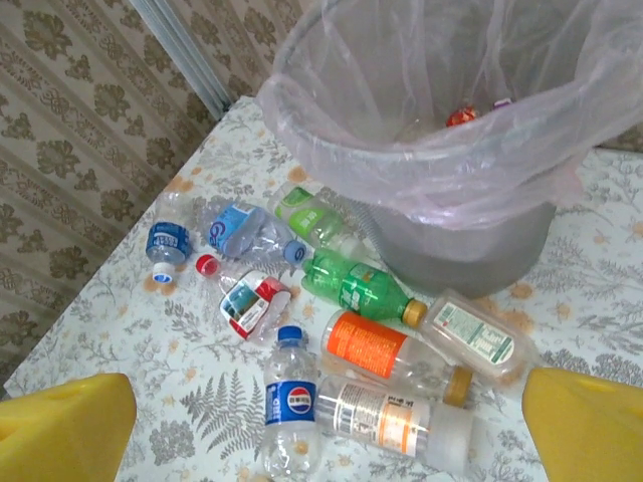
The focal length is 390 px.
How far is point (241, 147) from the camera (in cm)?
76.5
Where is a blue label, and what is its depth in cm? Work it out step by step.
Pixel: (288, 399)
Opposite edges: (266, 402), (313, 402)
Size in pixels = 313 - 266 = 47 px
Physical size ≈ 5.0 cm
Depth = focal length * physical size / size in pixels = 390 * 5.0 / 47 = 41.5 cm
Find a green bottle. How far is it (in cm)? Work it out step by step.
Pixel: (365, 290)
Opposite edges: (354, 311), (373, 268)
Size in pixels = sqrt((373 - 354)^2 + (311 - 268)^2) = 47 px
Physical size ≈ 5.5 cm
Depth = focal length * physical size / size in pixels = 390 * 5.5 / 47 = 45.6 cm
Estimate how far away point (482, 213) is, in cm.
27.7
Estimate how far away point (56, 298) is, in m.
0.738
